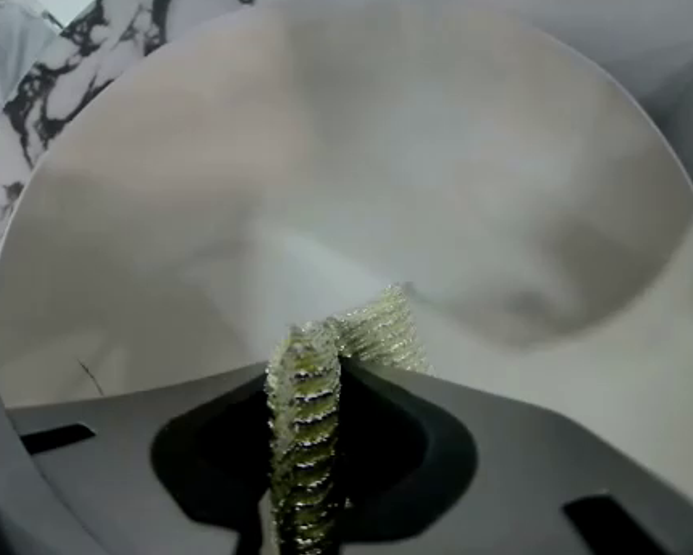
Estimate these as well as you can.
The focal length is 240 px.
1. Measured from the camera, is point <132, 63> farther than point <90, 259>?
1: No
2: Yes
1
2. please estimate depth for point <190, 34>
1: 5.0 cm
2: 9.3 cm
2
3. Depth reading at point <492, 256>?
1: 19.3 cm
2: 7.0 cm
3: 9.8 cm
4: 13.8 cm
4
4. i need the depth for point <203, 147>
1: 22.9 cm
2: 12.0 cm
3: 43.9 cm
2
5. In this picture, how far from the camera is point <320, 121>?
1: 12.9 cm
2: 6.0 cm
1
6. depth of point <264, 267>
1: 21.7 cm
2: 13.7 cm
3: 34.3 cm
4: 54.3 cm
2
